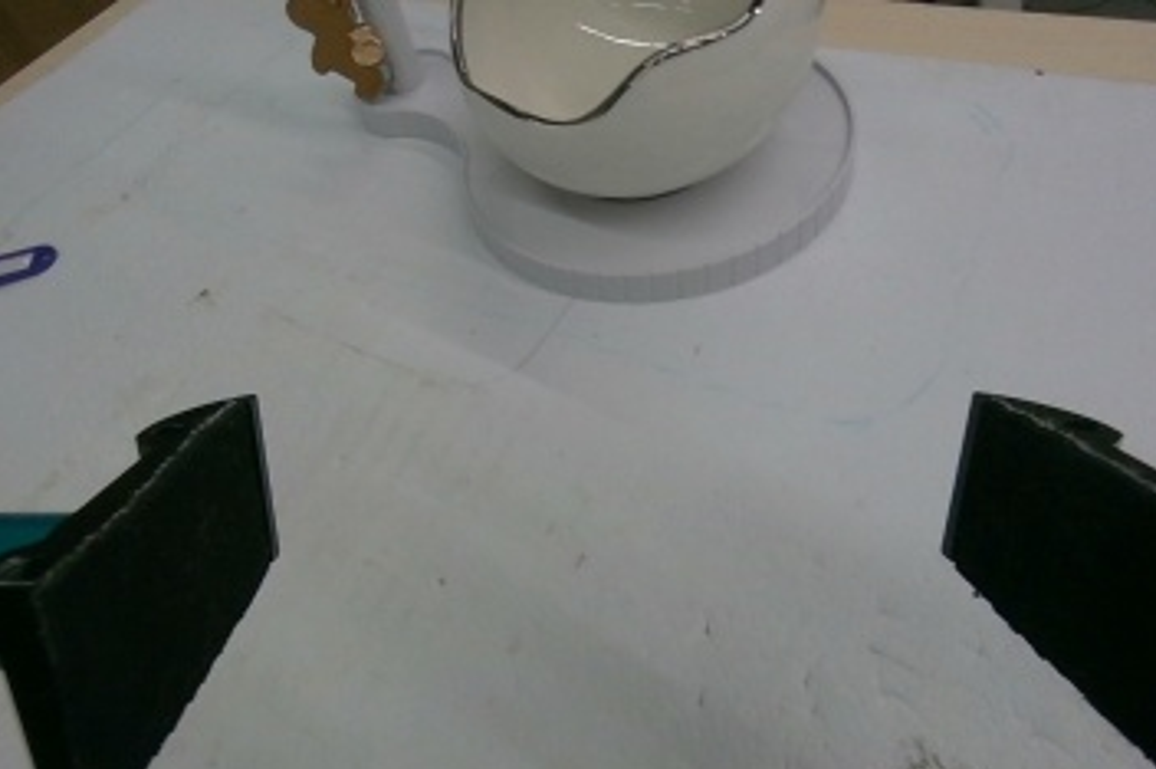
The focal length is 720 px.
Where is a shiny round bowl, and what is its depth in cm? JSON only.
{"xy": [625, 90], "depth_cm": 21.7}
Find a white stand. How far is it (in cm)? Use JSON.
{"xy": [668, 248], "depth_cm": 27.0}
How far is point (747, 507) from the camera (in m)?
0.22
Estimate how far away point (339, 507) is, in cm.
25.0
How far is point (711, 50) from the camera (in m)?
0.21
